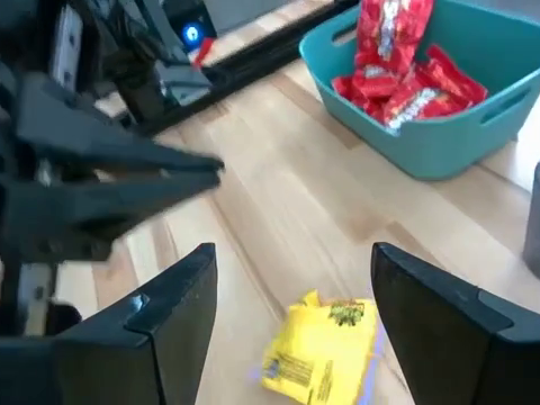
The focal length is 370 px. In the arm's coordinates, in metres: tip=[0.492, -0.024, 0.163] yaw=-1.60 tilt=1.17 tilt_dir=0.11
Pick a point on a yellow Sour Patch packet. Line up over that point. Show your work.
Yellow Sour Patch packet: at (317, 356)
Where the gripper would land: below the image
Error right in the image: about -0.024 m
Error up in the image: about 0.029 m
Image right, in the arm's axes = (cos(yaw), sin(yaw)) = (cos(-1.60), sin(-1.60)) = (-0.029, -1.000)
Image up, in the arm's axes = (-sin(yaw), cos(yaw)) = (1.000, -0.029)
Move = error right * image right + error up * image up = -0.024 * (-0.029, -1.000) + 0.029 * (1.000, -0.029) = (0.030, 0.023) m
Target = tip + move = (0.492, -0.024) + (0.030, 0.023) = (0.522, -0.001) m
Distance to move = sqrt(0.030^2 + 0.023^2) = 0.038 m
Lined up before moving (within 0.02 m)? 0.038 >= 0.02, so no
